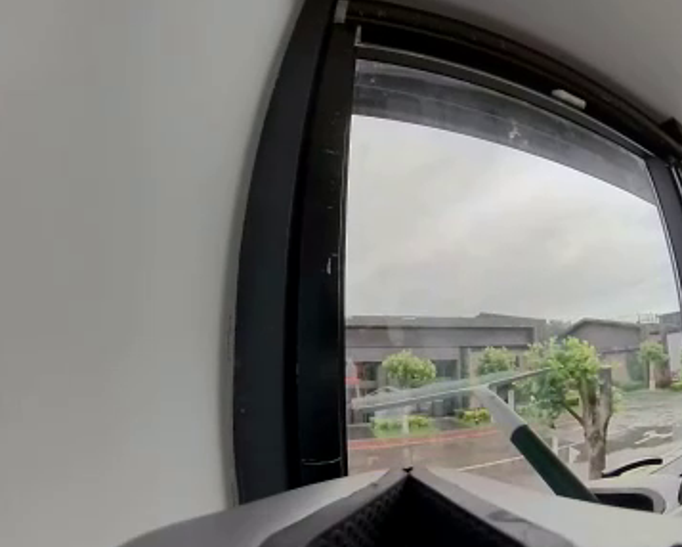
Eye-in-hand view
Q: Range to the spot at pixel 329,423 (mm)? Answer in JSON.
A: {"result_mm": 212}
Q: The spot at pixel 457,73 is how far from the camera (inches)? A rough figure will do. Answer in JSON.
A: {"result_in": 19}
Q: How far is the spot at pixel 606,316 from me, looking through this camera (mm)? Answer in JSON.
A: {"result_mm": 393}
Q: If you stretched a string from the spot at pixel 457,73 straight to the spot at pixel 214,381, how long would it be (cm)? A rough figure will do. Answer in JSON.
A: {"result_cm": 61}
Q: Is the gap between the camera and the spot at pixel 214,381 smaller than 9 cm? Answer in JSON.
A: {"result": false}
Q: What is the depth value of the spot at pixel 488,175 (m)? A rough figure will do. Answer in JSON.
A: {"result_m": 0.45}
